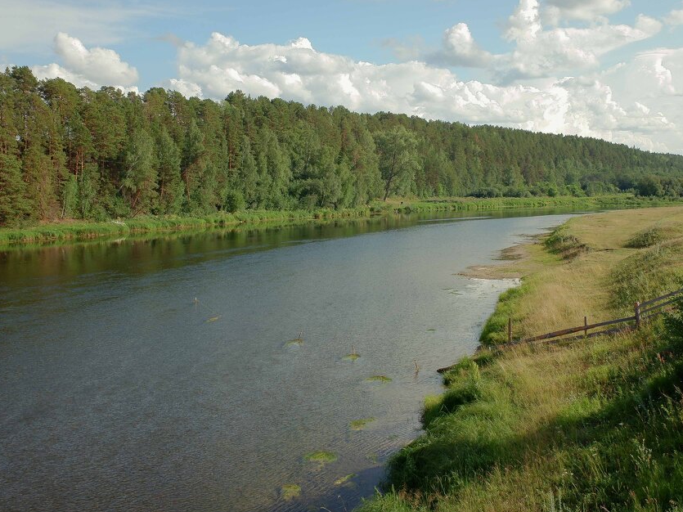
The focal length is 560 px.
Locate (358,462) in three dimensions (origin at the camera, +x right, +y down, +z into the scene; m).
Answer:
(0.48, 5.53, 15.29)

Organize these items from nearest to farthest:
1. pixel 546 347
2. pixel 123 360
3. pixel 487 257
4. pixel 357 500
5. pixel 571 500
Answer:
1. pixel 571 500
2. pixel 357 500
3. pixel 546 347
4. pixel 123 360
5. pixel 487 257

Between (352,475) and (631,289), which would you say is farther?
(631,289)

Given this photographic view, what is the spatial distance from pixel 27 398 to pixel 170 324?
10469 mm

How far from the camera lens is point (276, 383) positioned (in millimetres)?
21431

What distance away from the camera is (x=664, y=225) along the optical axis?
50473 millimetres

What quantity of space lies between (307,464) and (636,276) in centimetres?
2050

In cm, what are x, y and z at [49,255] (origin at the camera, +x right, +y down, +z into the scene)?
(-2911, -9, 5761)

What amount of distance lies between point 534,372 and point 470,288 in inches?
834

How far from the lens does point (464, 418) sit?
15434 millimetres

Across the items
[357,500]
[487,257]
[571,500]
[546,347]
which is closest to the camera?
[571,500]

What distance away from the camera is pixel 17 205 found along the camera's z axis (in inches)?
2712

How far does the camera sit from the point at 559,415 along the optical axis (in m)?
13.5

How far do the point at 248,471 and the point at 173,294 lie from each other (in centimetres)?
2519

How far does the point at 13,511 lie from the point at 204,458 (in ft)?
14.8

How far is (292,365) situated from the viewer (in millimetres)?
23546

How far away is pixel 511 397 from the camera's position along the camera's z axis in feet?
52.4

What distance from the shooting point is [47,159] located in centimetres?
7512

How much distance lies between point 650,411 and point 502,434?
3.40 metres

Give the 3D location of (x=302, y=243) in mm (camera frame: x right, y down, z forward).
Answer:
(-4634, -1545, 67584)

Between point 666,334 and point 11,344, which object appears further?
point 11,344

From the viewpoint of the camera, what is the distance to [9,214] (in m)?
68.7

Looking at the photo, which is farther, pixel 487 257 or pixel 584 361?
pixel 487 257
